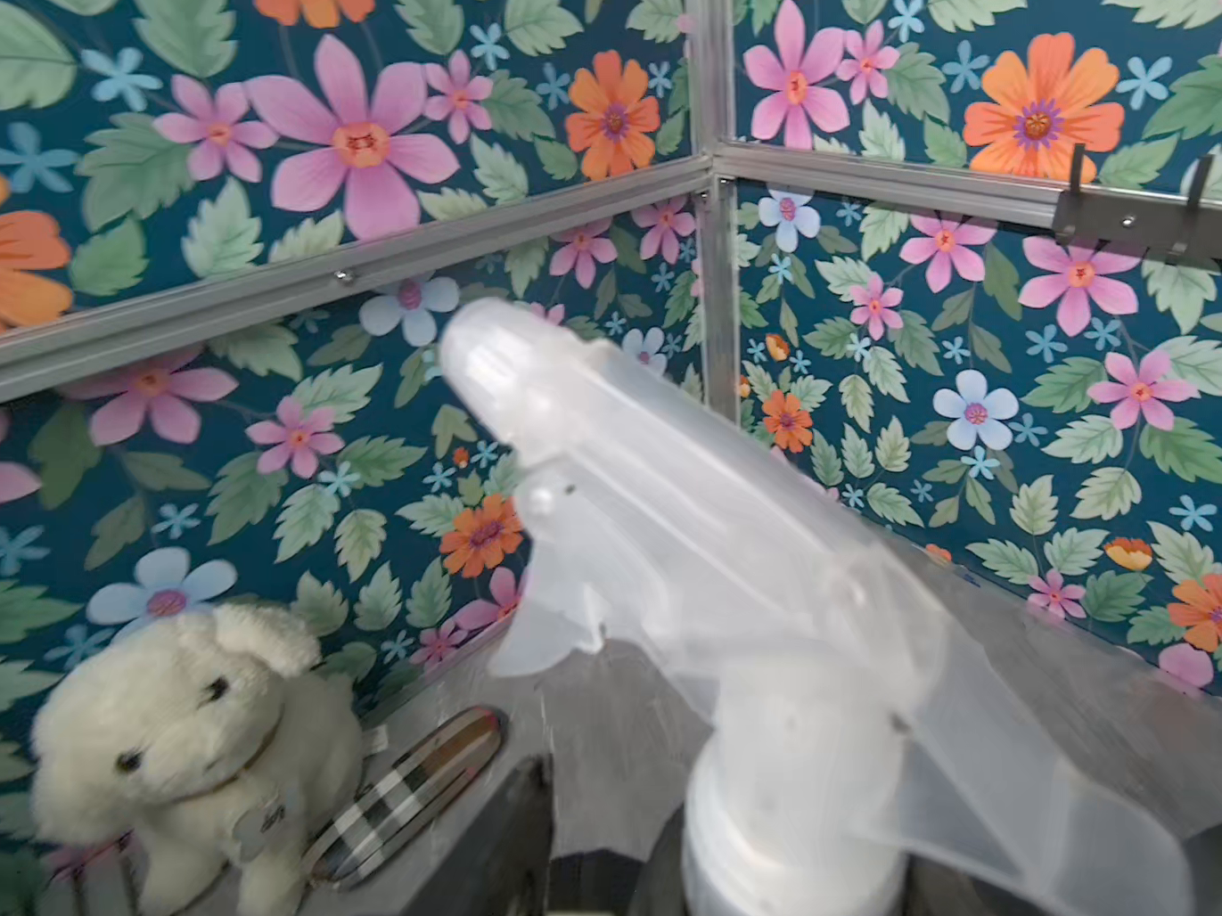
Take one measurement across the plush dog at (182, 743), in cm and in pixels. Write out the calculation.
Actual size ≈ 20.6 cm
Edges: (60, 682), (330, 817)
Apparent size = √((330 − 60)² + (817 − 682)²) = 302 px
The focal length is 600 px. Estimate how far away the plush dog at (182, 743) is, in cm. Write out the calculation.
Distance = focal length × actual size ÷ apparent size = 600 × 20.6 ÷ 302 = 40.9 cm
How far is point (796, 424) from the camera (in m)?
0.818
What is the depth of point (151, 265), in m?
0.396
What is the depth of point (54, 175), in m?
0.353
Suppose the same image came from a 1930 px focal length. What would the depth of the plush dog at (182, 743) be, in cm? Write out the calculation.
Distance = focal length × actual size ÷ apparent size = 1930 × 20.6 ÷ 302 = 131.6 cm
